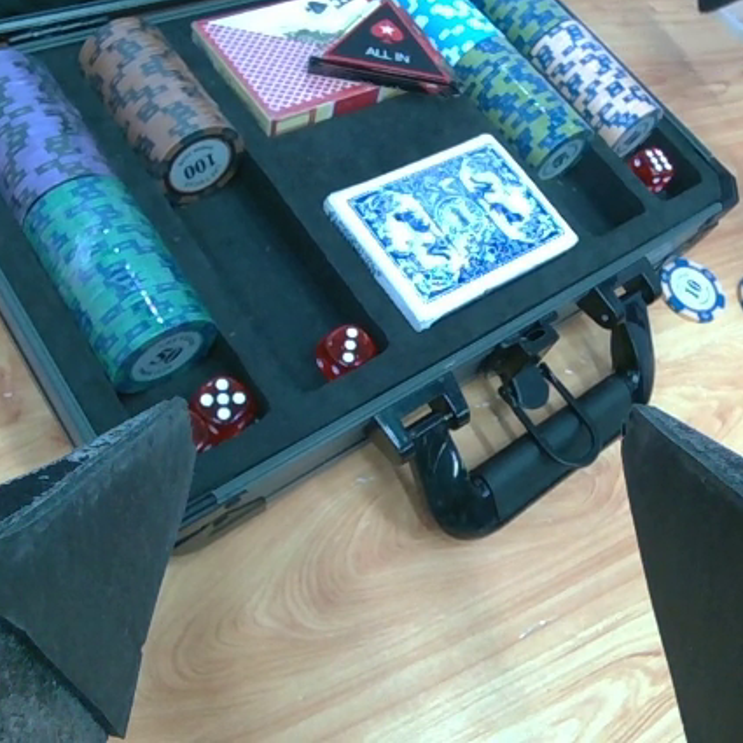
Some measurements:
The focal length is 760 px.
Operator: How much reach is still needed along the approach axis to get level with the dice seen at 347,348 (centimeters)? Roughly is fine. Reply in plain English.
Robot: Projected onto the approach axis, the distance from the fingertips to the dice seen at 347,348 comes to 9 centimeters.
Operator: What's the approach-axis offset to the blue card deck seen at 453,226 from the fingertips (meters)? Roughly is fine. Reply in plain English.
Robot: The approach depth from the fingertips to the blue card deck seen at 453,226 is about 0.15 meters.
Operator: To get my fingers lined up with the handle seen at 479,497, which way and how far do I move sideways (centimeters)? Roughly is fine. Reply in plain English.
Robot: The off-center distance of the handle seen at 479,497 from the gripper centerline is 3 centimeters to the right.
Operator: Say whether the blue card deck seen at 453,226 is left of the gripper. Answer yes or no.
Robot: no
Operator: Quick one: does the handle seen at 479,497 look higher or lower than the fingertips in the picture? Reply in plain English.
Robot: The handle seen at 479,497 is lower in the picture.
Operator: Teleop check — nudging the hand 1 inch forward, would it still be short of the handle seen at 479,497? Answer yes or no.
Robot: yes
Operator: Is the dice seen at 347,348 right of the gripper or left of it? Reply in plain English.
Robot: In the photo, the dice seen at 347,348 is found to the left of the gripper.
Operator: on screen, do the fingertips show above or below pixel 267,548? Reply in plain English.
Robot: The fingertips appear above pixel 267,548 in the picture.
